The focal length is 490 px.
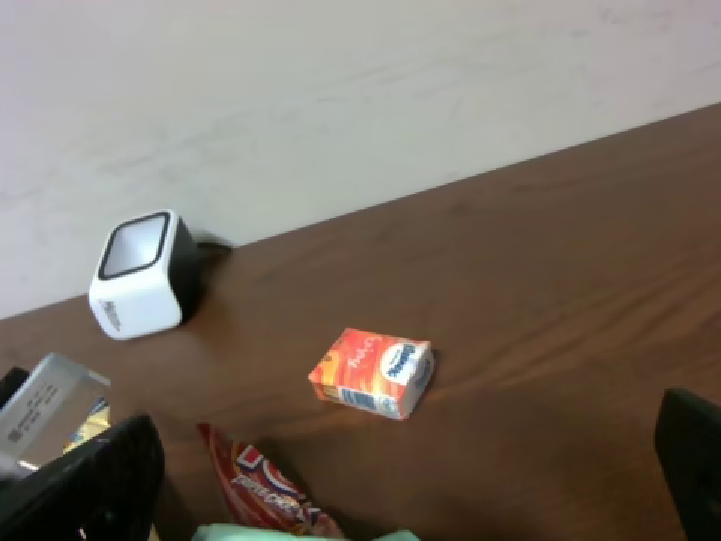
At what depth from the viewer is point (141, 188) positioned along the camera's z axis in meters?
0.603

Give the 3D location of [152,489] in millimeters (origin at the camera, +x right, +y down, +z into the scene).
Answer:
(-40, 42, 96)

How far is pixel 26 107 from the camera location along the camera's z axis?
21.77 inches

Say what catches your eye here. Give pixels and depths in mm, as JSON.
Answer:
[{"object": "white scanner", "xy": [141, 275], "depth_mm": 485}]

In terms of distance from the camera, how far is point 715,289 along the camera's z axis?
32.4 centimetres

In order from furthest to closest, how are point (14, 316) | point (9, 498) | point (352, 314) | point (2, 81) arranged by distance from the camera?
1. point (14, 316)
2. point (2, 81)
3. point (352, 314)
4. point (9, 498)

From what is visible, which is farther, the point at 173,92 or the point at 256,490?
the point at 173,92

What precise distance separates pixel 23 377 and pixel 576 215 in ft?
1.443

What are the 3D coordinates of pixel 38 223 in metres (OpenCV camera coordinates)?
(-0.393, -0.058, 0.622)

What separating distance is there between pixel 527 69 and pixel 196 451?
50.4 centimetres

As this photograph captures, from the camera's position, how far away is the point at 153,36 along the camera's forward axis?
1.704ft

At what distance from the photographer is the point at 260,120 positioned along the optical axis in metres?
0.564

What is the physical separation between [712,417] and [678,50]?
61.6 cm

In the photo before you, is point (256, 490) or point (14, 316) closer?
point (256, 490)

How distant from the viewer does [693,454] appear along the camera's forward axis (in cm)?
8.0

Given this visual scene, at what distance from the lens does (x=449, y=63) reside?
0.534 metres

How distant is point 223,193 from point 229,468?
39.2cm

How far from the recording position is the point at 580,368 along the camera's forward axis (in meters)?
0.304
